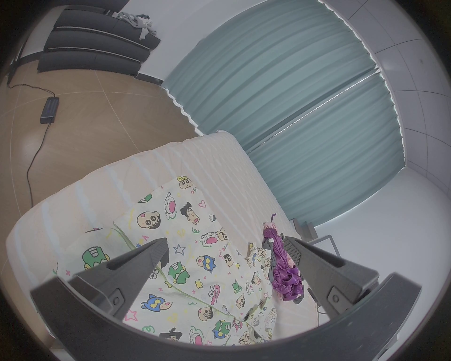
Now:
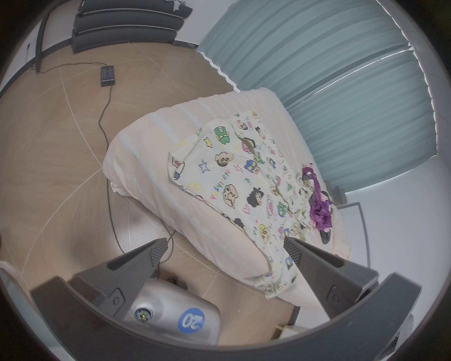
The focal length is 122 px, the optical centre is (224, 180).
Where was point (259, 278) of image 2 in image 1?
out of view
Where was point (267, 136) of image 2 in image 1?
[203, 214]
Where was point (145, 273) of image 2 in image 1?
on the gripper
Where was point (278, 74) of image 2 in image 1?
[239, 114]
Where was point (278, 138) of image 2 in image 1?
[228, 204]
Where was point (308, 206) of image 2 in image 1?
[270, 287]
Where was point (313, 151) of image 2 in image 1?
[278, 191]
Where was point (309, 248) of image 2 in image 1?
on the gripper
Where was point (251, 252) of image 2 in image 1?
out of view
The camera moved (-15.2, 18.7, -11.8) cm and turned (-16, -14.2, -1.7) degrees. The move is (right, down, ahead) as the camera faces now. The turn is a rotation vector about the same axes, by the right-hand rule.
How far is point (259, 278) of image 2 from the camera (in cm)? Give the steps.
Same point in image 1: out of view, so can't triangulate
Depth by eye ~ 29.7 cm
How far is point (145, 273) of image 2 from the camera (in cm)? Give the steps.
Same point in image 1: it moves with the camera, so can't triangulate
Depth by eye ~ 6.1 cm
